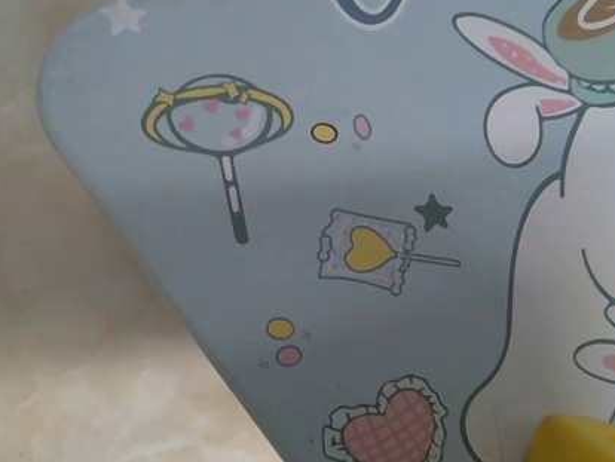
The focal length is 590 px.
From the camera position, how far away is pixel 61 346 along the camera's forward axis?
0.148m

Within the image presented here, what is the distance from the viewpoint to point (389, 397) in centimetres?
9.0

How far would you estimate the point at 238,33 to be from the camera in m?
0.089

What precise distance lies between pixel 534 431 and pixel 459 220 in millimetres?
35

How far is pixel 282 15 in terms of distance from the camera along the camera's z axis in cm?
9.0

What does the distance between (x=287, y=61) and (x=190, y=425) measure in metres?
0.105

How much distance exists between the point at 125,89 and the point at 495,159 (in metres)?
0.058

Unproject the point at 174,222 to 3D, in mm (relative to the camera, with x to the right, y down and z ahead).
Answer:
(-20, -1, 87)

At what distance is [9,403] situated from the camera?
143 millimetres

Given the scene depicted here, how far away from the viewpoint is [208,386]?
156mm

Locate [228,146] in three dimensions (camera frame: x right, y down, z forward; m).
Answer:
(-0.012, -0.013, 0.089)

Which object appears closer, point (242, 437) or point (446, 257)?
point (446, 257)

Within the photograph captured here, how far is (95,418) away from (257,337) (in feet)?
0.277

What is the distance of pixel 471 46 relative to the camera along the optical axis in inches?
3.73

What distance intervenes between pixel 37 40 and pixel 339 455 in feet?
0.434

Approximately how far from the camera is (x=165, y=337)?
0.155m

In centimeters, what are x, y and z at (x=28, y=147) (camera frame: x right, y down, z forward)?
(-7.5, -2.2, 15.0)

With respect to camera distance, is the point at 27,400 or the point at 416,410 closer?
the point at 416,410

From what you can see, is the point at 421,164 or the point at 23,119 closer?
the point at 421,164

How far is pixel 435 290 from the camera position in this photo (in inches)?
3.61
